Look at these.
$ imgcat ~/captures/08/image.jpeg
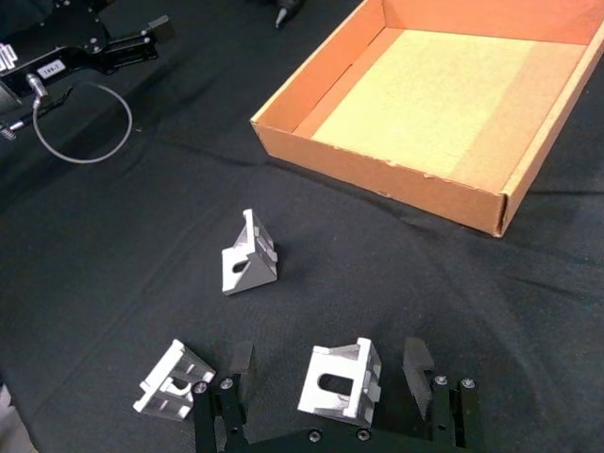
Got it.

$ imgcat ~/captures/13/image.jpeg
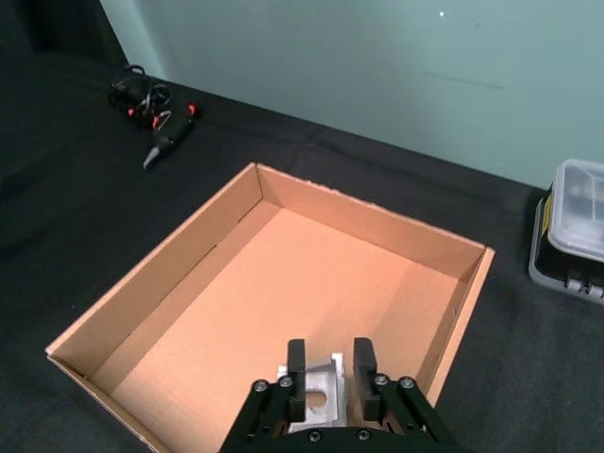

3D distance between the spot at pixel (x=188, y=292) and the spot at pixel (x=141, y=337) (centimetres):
4
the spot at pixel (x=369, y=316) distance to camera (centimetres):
26
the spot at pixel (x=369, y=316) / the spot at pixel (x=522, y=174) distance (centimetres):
51
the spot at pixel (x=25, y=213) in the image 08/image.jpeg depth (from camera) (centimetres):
39
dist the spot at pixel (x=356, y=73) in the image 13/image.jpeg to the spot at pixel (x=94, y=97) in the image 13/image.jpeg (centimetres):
43
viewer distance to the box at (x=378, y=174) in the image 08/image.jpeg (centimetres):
25
